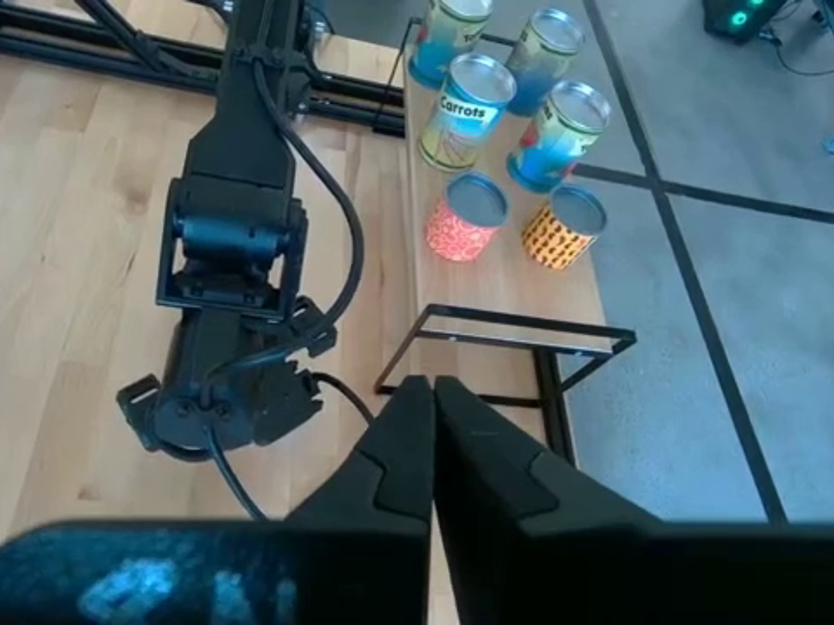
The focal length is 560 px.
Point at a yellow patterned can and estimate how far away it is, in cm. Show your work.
Location: (565, 226)
Edges: (539, 261), (590, 195)
Span in pixels = √((590 − 539)² + (261 − 195)²) = 83 px
True span ≈ 8.2 cm
Depth = focal length × true span / span in pixels = 560 × 8.2 / 83 = 55.3 cm
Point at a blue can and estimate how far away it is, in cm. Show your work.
Location: (454, 25)
Edges: (419, 29), (471, 48)
Span in pixels = √((471 − 419)² + (48 − 29)²) = 55 px
True span ≈ 6.3 cm
Depth = focal length × true span / span in pixels = 560 × 6.3 / 55 = 64.1 cm
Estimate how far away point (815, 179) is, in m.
2.653
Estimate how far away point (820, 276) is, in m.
2.287
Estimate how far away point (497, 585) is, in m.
0.064
